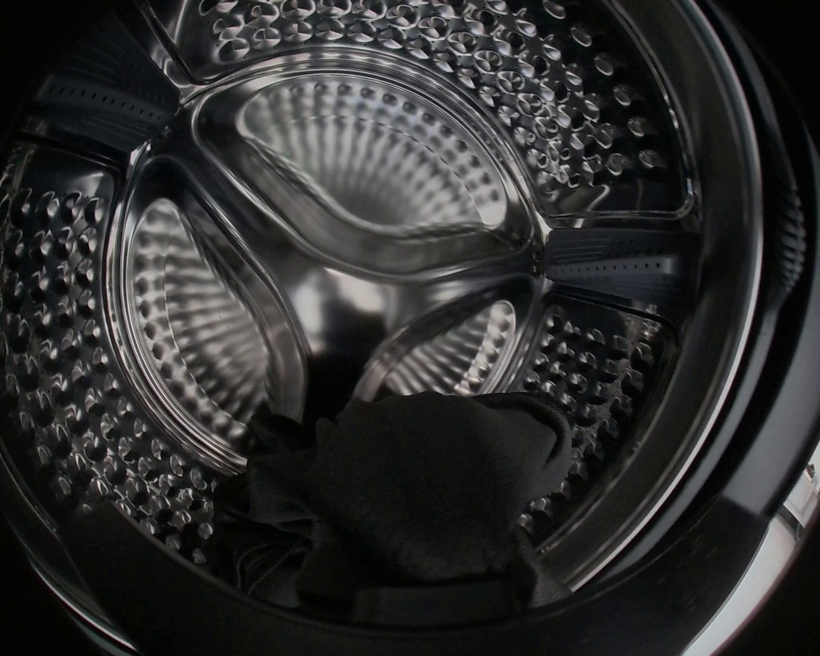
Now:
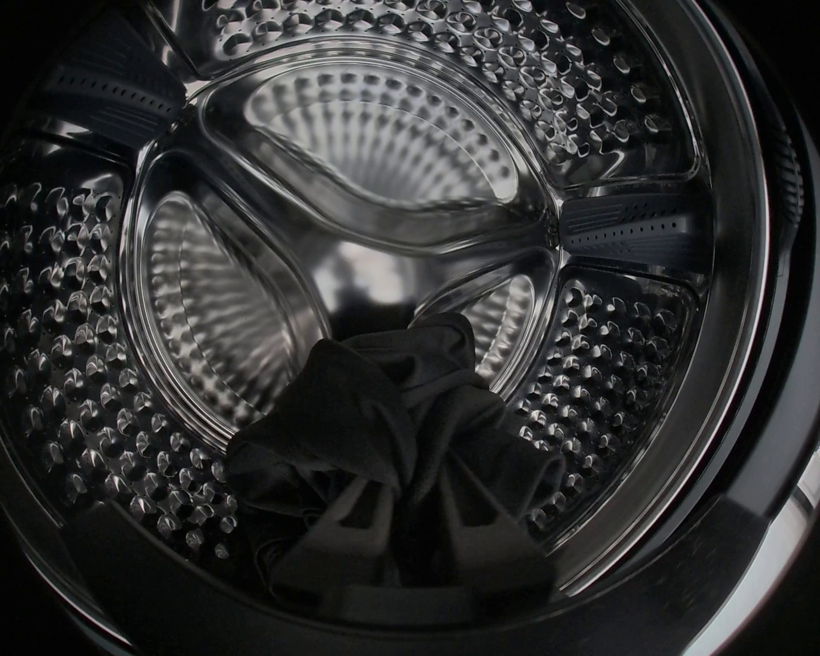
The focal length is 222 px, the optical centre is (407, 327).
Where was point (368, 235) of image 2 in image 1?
[349, 262]
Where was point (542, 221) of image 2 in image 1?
[527, 248]
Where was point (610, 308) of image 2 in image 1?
[590, 337]
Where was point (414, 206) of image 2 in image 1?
[400, 233]
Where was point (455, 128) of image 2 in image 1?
[448, 148]
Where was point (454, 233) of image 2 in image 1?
[439, 260]
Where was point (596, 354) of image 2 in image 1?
[573, 381]
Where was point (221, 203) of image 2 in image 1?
[205, 214]
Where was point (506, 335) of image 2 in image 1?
[486, 356]
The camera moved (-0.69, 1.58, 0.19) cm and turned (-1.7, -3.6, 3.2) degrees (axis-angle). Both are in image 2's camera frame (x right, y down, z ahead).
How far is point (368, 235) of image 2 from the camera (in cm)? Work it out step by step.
Same point in image 1: (349, 262)
Lens distortion: small
Without the rotation = (349, 262) rotated by (1.7, 3.6, -3.2) degrees = (360, 259)
Disparity in y = 259 - 235 = 24 px
Pixels from centre = 259 - 327 = -68 px
Depth = (focal length · move down - pixels from centre · move ahead) / disparity = (222 · 1.58 - (-68) · 0.19) / 24 = (350.76 - (-12.92)) / 24 = 363.68 / 24 = 15.2 cm
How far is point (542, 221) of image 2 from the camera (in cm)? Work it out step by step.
Same point in image 1: (527, 248)
Lens distortion: too large to triangulate
Depth ≈ 22.8 cm
